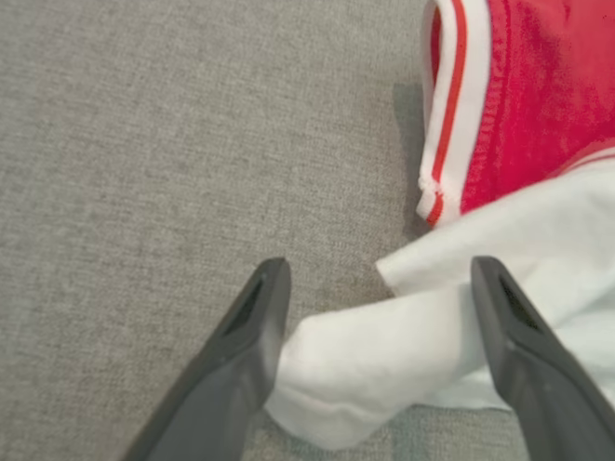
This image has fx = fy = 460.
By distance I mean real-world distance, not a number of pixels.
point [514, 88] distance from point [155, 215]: 0.113 metres
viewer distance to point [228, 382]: 0.074 metres
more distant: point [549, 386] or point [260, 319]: Point [260, 319]
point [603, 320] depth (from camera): 0.110 metres
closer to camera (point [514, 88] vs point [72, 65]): Point [514, 88]
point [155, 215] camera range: 0.137 metres
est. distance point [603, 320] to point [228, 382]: 0.097 metres
